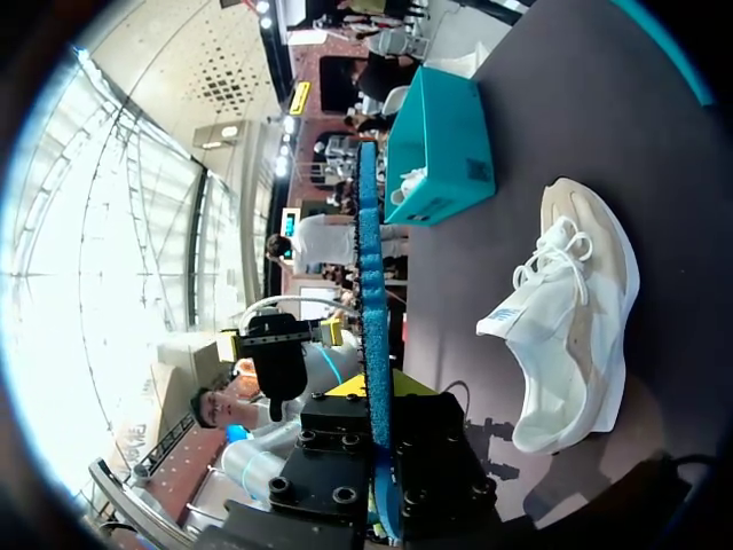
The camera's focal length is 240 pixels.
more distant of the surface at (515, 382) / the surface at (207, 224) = the surface at (207, 224)
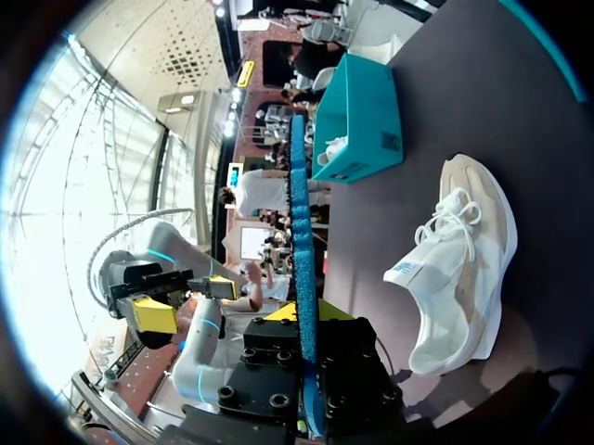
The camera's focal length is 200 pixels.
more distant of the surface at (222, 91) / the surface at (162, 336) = the surface at (222, 91)
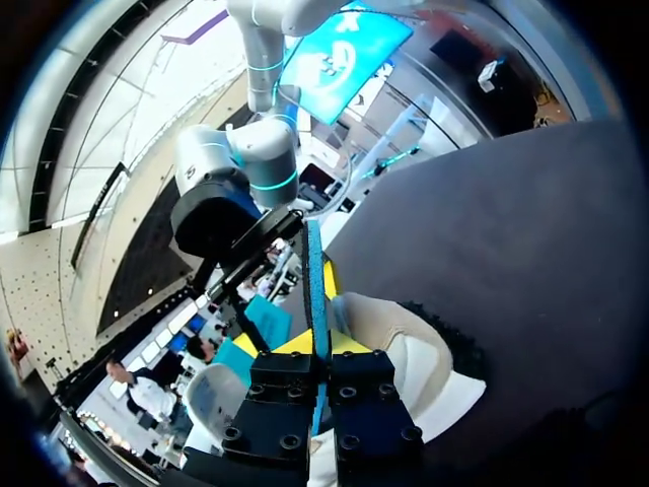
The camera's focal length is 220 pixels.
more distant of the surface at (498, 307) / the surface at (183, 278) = the surface at (183, 278)
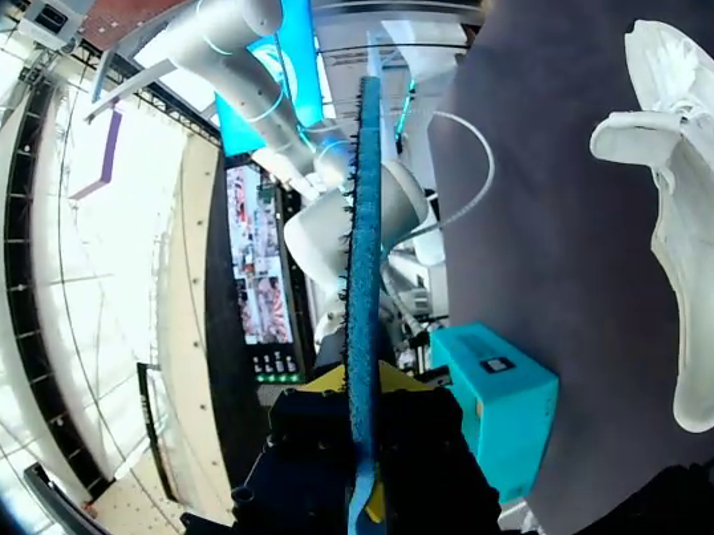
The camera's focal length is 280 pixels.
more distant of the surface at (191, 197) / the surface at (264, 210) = the surface at (264, 210)
